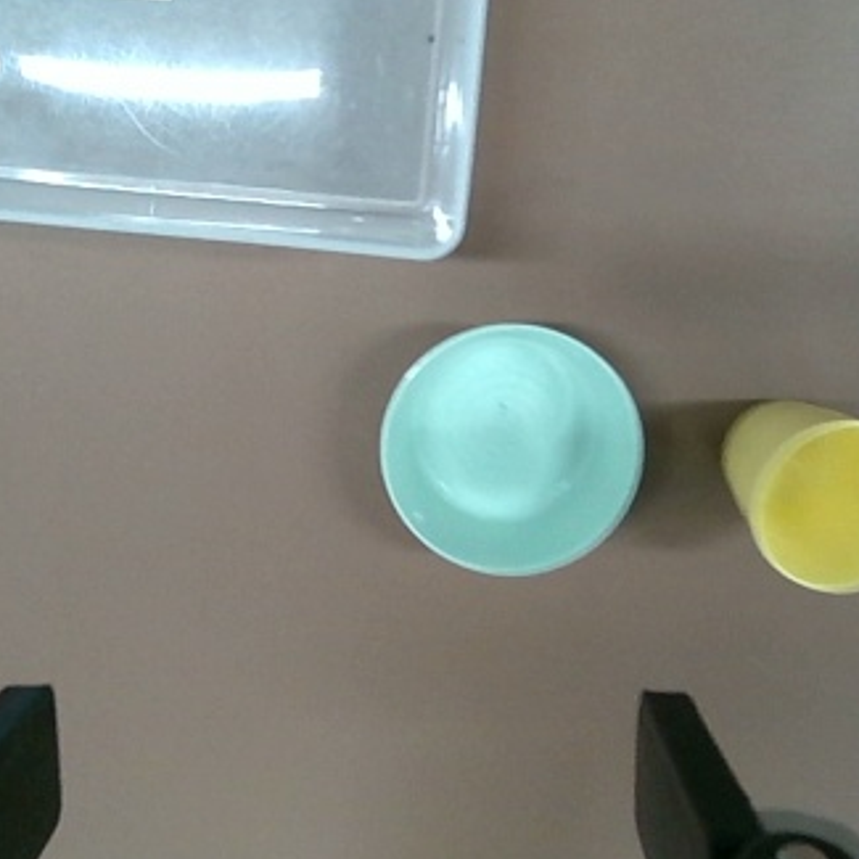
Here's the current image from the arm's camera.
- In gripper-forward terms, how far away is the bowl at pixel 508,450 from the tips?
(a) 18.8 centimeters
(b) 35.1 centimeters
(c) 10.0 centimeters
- b
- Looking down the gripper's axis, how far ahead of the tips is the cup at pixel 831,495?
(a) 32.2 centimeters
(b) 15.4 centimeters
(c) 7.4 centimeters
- a
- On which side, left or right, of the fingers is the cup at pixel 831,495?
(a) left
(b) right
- b
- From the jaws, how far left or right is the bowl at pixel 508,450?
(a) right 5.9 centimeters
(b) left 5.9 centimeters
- a
